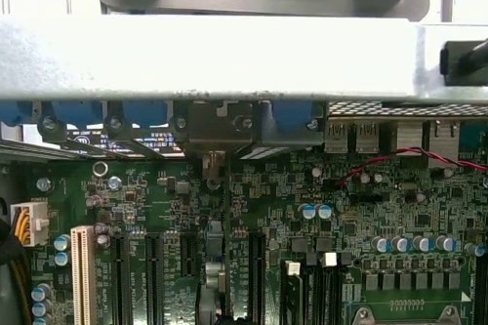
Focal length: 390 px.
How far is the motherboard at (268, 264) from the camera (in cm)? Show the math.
Real size ≈ 27.8 cm
Edge pixels: (31, 254), (482, 274)
Size in pixels = √((482 - 31)² + (274 - 254)²) = 451 px
Distance from the camera = focal length · real size / size in pixels = 390 · 27.8 / 451 = 24.0 cm
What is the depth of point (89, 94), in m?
0.079
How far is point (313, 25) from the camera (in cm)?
7.8
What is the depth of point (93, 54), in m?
0.077
